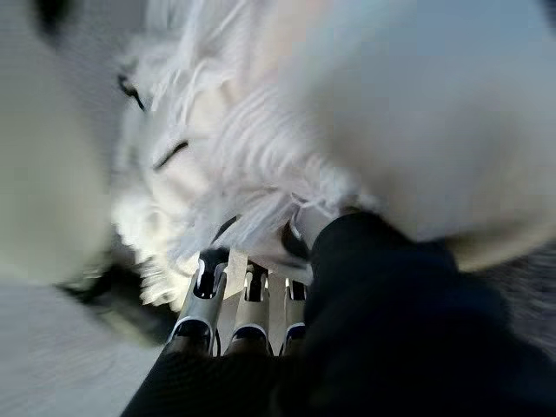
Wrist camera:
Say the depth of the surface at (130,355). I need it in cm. 31.5cm
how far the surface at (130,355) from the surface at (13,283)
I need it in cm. 14.7cm
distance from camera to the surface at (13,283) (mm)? 283mm
